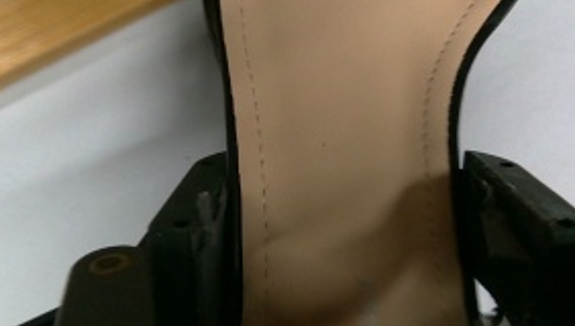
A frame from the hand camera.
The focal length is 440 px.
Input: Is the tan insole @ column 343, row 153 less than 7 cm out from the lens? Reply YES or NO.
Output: NO.
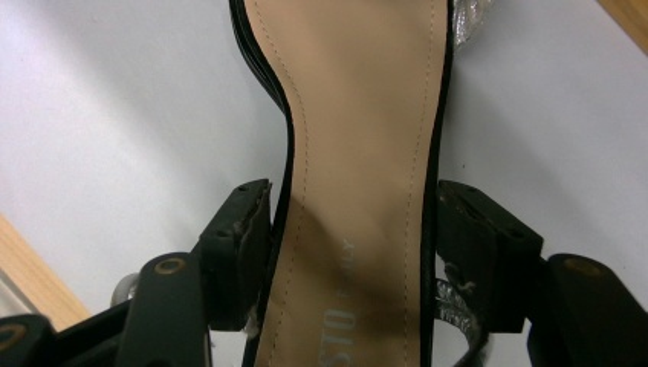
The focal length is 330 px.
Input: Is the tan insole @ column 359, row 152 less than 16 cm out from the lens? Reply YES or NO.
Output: YES.
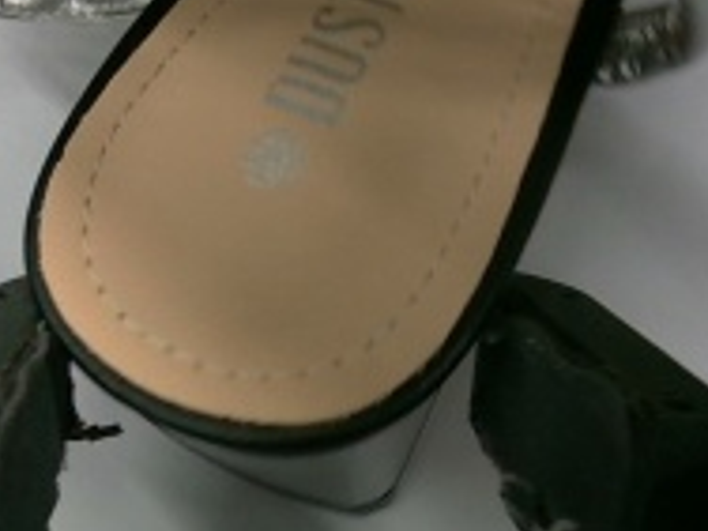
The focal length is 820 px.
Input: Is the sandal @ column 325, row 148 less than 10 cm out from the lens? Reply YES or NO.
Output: YES.
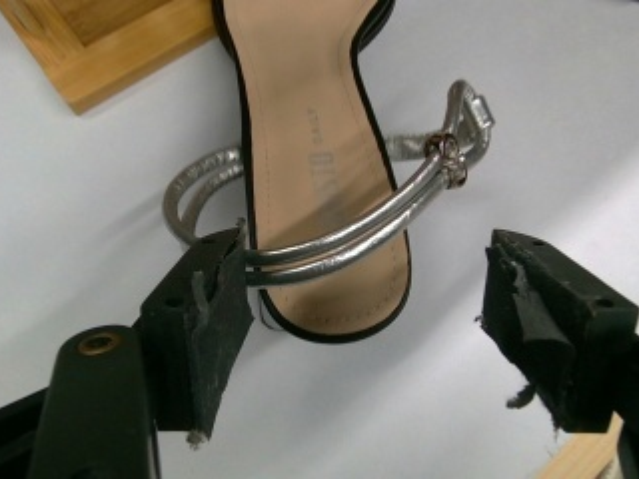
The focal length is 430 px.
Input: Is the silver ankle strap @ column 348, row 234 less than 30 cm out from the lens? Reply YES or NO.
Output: YES.
